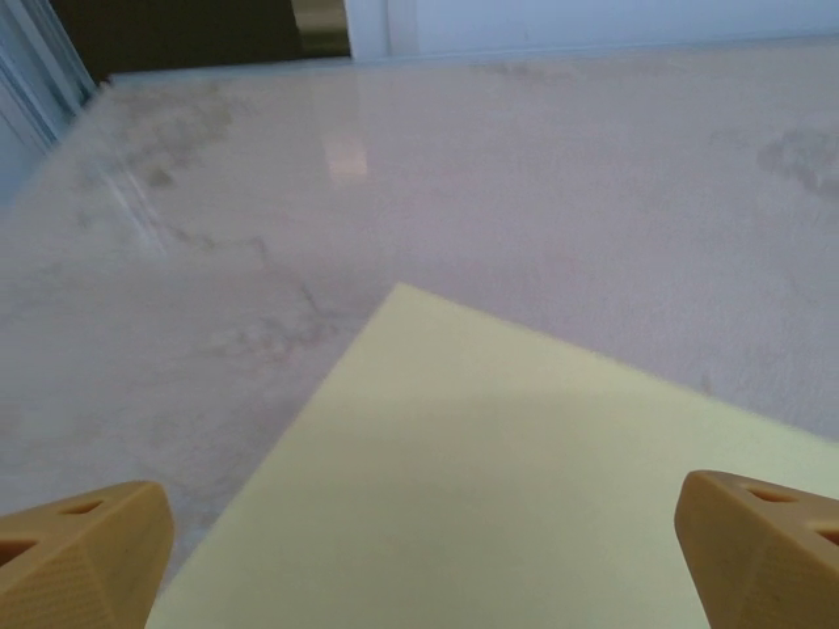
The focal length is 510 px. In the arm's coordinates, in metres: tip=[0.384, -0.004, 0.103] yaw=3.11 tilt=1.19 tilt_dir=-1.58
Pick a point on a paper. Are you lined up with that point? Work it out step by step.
Paper: at (479, 472)
Going straight down, the gripper lands at: (433, 607)
Error right in the picture: about 0.017 m
Error up in the picture: about 0.043 m
Picture right, in the arm's axes = (cos(yaw), sin(yaw)) = (cos(3.11), sin(3.11)) = (-1.000, 0.032)
Picture up, in the arm's axes = (-sin(yaw), cos(yaw)) = (-0.032, -1.000)
Move = error right * picture right + error up * picture up = 0.017 * (-1.000, 0.032) + 0.043 * (-0.032, -1.000) = (-0.018, -0.042) m
Goal = tip + move = (0.384, -0.004) + (-0.018, -0.042) = (0.366, -0.046) m
Distance to move = sqrt((-0.018)^2 + (-0.042)^2) = 0.046 m
Lined up (within 0.02 m)? 0.046 >= 0.02, so no
